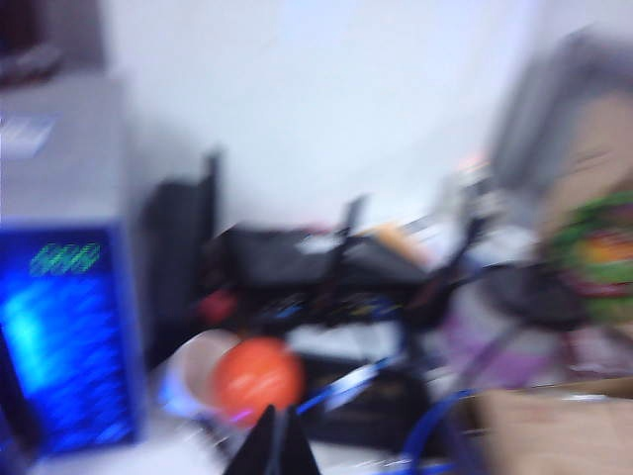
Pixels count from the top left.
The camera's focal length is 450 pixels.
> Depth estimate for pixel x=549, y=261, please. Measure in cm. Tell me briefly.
62.6 centimeters from the camera.
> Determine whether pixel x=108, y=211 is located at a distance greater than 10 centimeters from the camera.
yes
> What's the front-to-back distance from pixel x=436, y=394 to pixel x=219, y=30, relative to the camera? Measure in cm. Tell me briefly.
I'd say 9.6 centimeters.
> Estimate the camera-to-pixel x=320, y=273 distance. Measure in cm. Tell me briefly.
I'd estimate 52.9 centimeters.
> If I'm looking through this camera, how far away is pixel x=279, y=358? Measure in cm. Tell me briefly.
About 40.6 centimeters from the camera.
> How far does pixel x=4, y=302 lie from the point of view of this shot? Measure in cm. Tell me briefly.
That's 28.5 centimeters.
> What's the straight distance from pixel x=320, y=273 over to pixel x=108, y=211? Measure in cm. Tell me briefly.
They're about 28.9 centimeters apart.
